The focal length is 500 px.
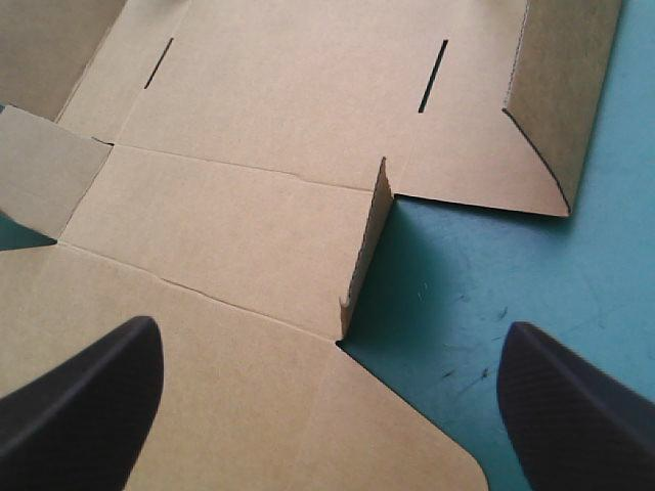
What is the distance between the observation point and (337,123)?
0.37 meters

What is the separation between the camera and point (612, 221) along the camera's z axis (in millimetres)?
267

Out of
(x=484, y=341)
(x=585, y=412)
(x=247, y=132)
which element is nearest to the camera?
(x=585, y=412)

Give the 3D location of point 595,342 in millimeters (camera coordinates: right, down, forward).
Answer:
(131, 59, 248)

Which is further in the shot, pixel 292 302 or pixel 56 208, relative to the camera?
pixel 56 208

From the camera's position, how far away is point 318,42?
16.08 inches

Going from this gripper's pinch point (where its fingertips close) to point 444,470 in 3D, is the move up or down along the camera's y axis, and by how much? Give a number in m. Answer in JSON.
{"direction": "down", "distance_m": 0.091}

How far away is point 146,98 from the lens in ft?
1.54

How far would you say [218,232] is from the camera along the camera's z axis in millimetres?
371

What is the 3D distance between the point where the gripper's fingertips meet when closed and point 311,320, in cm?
19.3

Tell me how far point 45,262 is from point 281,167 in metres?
0.23

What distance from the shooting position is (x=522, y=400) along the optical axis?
0.358ft

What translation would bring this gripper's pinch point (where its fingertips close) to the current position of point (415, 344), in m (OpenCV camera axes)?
(0.048, 0.036, 0.160)

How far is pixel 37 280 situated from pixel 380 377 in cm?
31.0

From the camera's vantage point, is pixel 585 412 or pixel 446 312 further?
pixel 446 312

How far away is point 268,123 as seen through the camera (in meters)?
0.40

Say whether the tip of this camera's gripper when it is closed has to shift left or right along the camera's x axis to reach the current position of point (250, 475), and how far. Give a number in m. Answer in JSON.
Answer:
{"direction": "left", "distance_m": 0.044}

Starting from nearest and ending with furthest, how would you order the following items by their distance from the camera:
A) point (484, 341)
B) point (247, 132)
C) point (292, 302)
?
point (484, 341), point (292, 302), point (247, 132)

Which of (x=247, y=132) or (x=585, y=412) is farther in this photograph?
(x=247, y=132)

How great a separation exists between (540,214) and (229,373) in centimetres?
21.0

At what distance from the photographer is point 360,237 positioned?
1.059 feet

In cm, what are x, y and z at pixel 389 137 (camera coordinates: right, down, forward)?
(4.3, -5.7, 34.4)

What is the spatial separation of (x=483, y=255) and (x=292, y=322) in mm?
123

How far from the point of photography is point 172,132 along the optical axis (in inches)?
17.12

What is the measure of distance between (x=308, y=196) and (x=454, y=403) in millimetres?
163

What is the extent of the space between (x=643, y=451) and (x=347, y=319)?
232mm

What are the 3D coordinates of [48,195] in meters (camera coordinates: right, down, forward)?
(-0.241, -0.022, 0.444)
